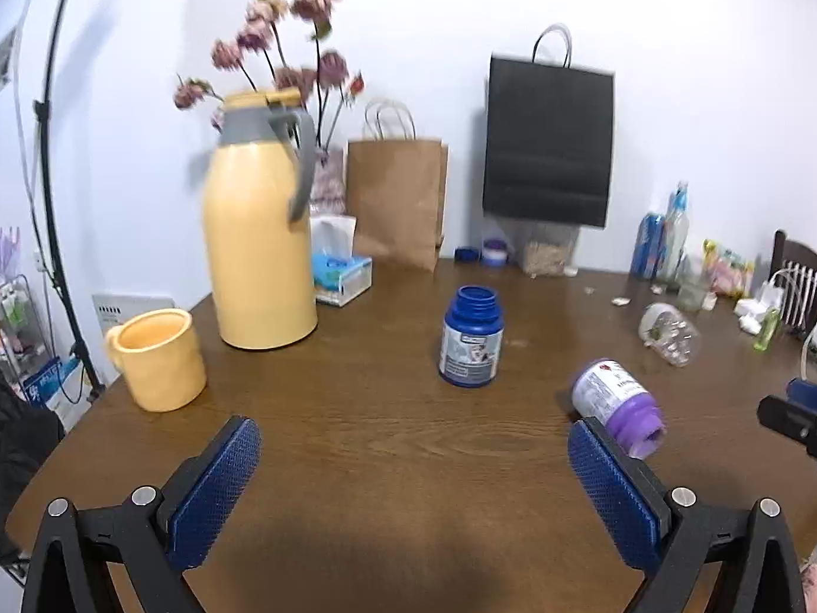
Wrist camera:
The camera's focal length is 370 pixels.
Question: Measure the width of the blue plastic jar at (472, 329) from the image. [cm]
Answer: 6 centimeters

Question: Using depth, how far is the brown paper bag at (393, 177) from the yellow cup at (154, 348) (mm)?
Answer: 556 millimeters

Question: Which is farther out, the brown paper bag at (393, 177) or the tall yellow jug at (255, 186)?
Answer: the brown paper bag

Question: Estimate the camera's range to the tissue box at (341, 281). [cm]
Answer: 54 centimeters

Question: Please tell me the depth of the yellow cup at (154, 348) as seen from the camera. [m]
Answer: 0.28 meters

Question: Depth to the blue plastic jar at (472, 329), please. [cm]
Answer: 36 centimeters

